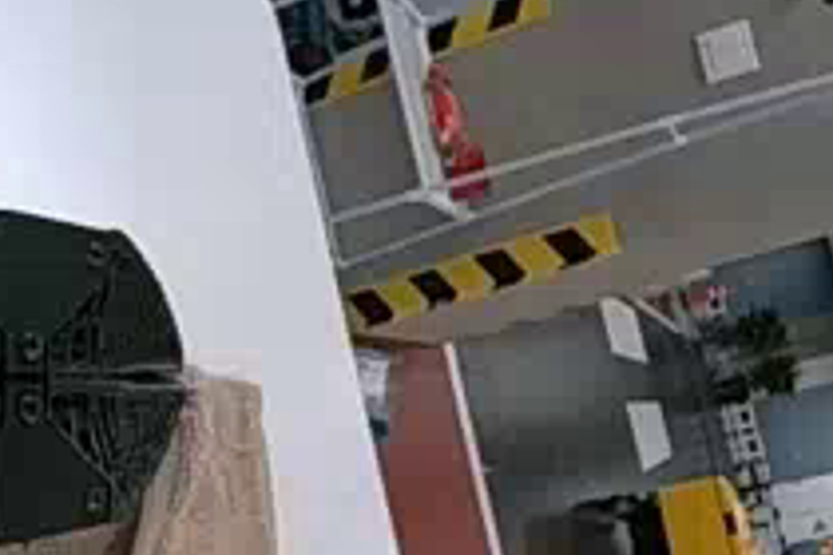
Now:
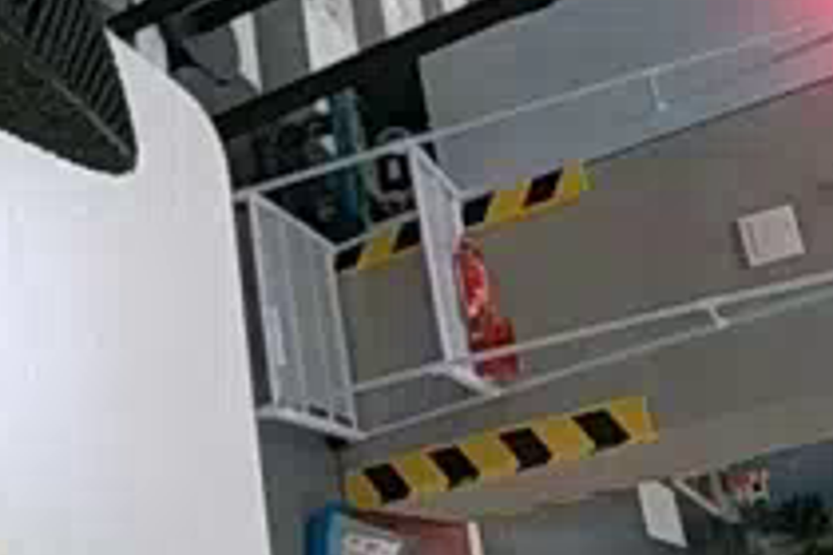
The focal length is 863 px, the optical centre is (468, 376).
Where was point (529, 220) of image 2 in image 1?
[495, 43]
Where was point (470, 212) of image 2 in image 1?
[435, 38]
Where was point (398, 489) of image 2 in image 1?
[382, 313]
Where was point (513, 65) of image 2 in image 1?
out of view
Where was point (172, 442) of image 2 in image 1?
[280, 247]
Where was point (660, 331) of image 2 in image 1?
[624, 150]
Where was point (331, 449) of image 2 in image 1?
hidden
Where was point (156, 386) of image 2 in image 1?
[264, 206]
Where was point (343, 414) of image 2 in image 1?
hidden
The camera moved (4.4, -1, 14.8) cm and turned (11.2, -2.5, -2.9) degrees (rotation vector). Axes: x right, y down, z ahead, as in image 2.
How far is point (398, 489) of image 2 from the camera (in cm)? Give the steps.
In image 1: (382, 313)
Lens distortion: small
Without the rotation = (382, 313) rotated by (-11.2, 2.5, 2.9) degrees = (419, 479)
Parallax in x = 419 − 398 = 21 px
Pixels from centre = 419 − 468 = -49 px
Depth = (focal length × move right − pixels from centre × move ahead) / parallax = (863 × 4.4 − (-49) × 14.8) / 21 = (3797.2 − (-725.2)) / 21 = 4522.4 / 21 = 215.4 cm
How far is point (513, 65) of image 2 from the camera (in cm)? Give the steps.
In image 1: out of view, so can't triangulate
Estimated depth ≈ 243.8 cm
